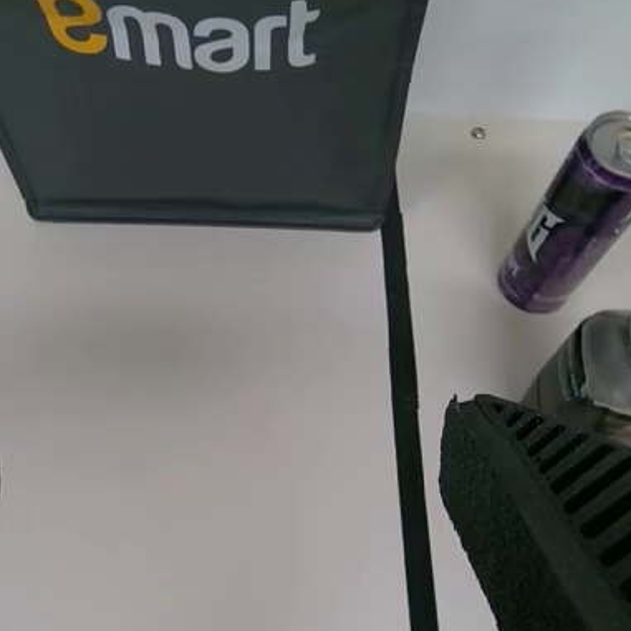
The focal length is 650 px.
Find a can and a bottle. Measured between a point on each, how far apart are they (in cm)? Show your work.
Can: pixel (620, 163), depth ≈ 38.0 cm
Bottle: pixel (626, 378), depth ≈ 34.1 cm
Offset across the image ≈ 12.8 cm
Depth offset = 38.0 − 34.1 = 3.9 cm
Total distance = √(offset across the image² + depth offset²) = √(12.8² + 3.9²) = 13.4 cm
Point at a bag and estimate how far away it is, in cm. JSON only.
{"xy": [149, 100], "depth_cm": 39.7}
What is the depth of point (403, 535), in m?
0.433
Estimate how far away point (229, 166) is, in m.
0.463
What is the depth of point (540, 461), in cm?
9.2
